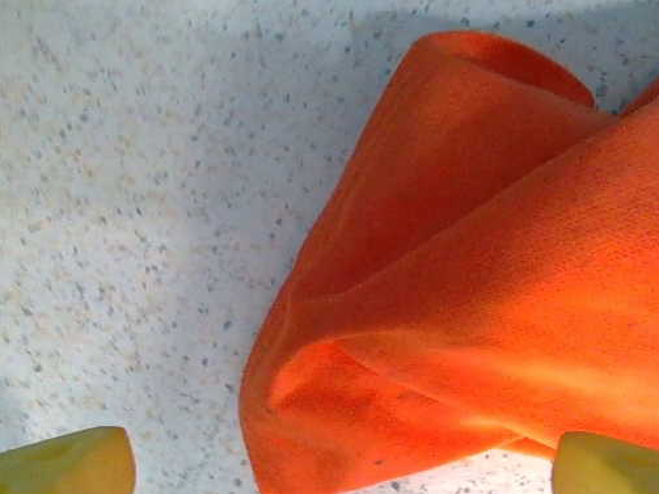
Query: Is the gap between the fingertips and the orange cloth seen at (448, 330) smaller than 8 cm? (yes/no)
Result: yes
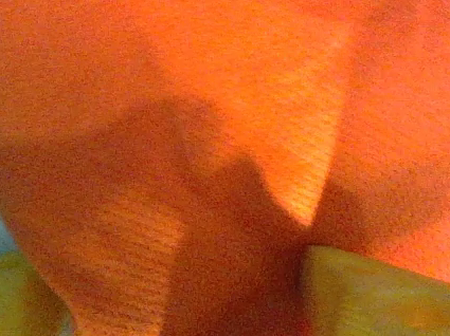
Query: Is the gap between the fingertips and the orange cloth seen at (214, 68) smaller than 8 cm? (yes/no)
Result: yes
